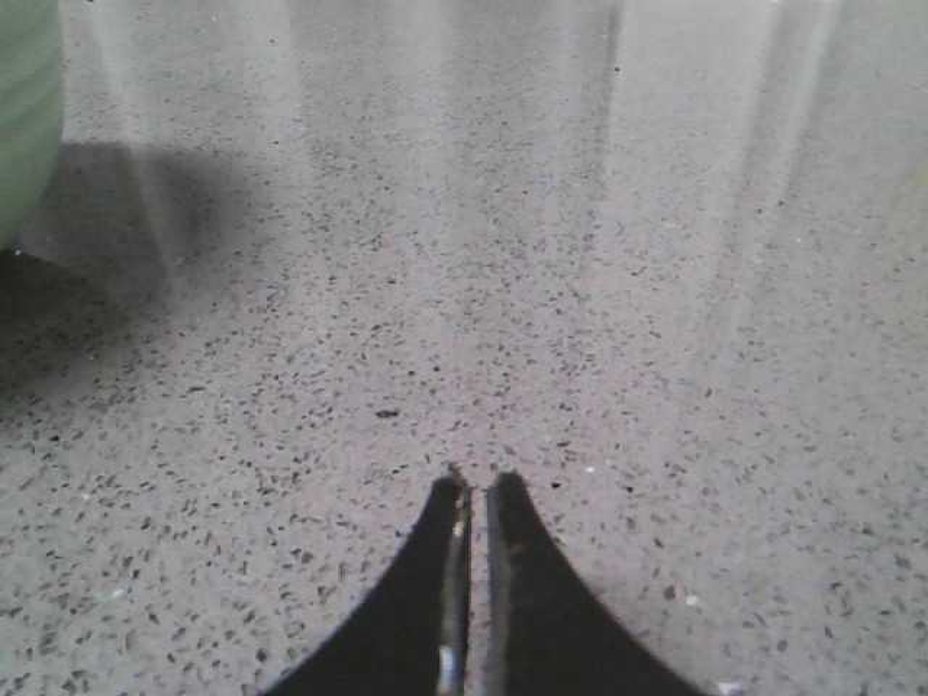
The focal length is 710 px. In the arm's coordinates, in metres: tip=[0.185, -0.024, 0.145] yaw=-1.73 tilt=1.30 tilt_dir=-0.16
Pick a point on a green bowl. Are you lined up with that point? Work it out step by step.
Green bowl: pixel (22, 115)
Spot straight below the gripper: (478, 644)
Error right in the image ≈ -0.118 m
Error up in the image ≈ 0.116 m
Image right, in the arm's axes = (cos(yaw), sin(yaw)) = (cos(-1.73), sin(-1.73)) = (-0.159, -0.987)
Image up, in the arm's axes = (-sin(yaw), cos(yaw)) = (0.987, -0.159)
Move = error right × image right + error up × image up = -0.118 × (-0.159, -0.987) + 0.116 × (0.987, -0.159) = (0.133, 0.098) m
Target = tip + move = (0.185, -0.024) + (0.133, 0.098) = (0.318, 0.074) m
Distance to move = √(0.133² + 0.098²) = 0.165 m
Lined up (within 0.02 m)? 0.165 ≥ 0.02, so no
